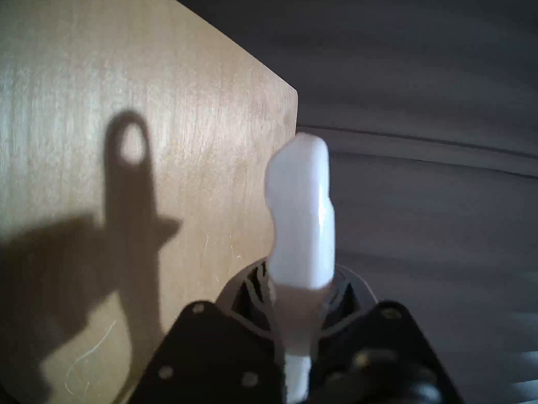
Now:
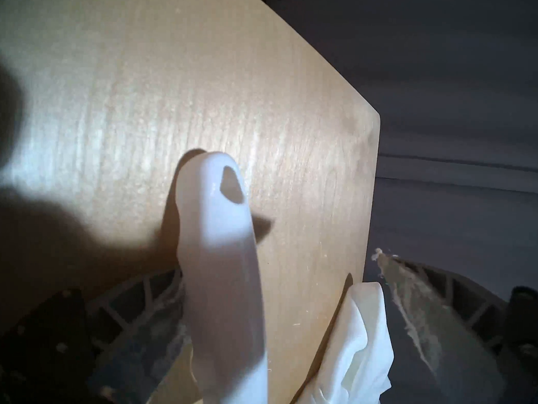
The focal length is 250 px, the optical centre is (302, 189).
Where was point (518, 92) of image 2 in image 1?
[436, 69]
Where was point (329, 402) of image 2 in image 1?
hidden
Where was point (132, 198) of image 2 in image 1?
moved
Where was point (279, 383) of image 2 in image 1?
hidden
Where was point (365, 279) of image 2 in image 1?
hidden
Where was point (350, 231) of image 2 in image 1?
[266, 220]
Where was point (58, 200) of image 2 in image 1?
moved
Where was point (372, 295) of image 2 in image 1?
hidden
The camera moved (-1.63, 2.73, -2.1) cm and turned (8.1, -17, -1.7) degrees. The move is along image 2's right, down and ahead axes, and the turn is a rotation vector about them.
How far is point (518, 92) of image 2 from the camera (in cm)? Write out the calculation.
Same point in image 1: (436, 69)
Lens distortion: too large to triangulate
Estimated depth ≈ 69.4 cm
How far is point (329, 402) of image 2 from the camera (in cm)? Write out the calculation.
Same point in image 1: hidden, so can't triangulate
Estimated depth ≈ 22.9 cm
